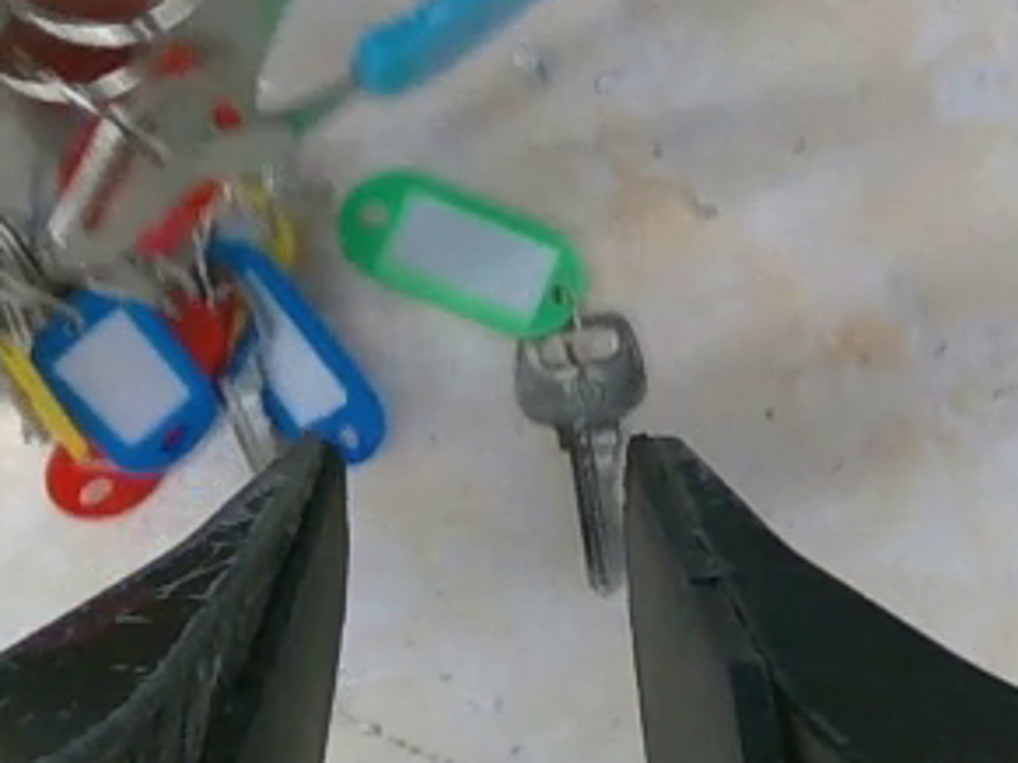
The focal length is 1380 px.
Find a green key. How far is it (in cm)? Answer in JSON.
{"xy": [439, 243], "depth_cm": 26.5}
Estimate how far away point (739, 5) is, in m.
0.27
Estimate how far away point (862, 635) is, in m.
0.09
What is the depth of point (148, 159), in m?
0.14
